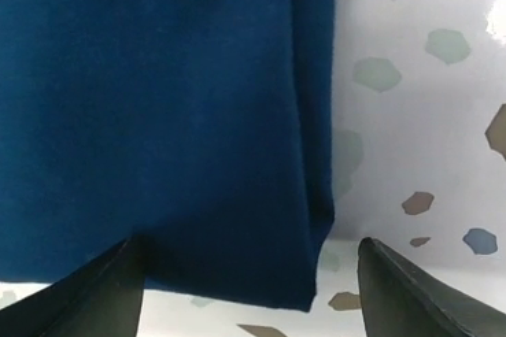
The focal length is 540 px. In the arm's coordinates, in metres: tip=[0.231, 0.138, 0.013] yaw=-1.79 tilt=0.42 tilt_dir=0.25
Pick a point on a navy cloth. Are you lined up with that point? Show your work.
Navy cloth: at (69, 50)
Where the gripper would land: (250, 252)
Gap right in the picture ≈ -0.038 m
Gap up in the picture ≈ 0.057 m
Picture right, in the arm's axes = (cos(yaw), sin(yaw)) = (cos(-1.79), sin(-1.79)) = (-0.217, -0.976)
Picture up, in the arm's axes = (-sin(yaw), cos(yaw)) = (0.976, -0.217)
Move = gap right × picture right + gap up × picture up = -0.038 × (-0.217, -0.976) + 0.057 × (0.976, -0.217) = (0.064, 0.025) m
Goal = tip + move = (0.231, 0.138) + (0.064, 0.025) = (0.295, 0.163) m
Distance to move = √(0.064² + 0.025²) = 0.069 m
Lined up (within 0.02 m)? 0.069 ≥ 0.02, so no
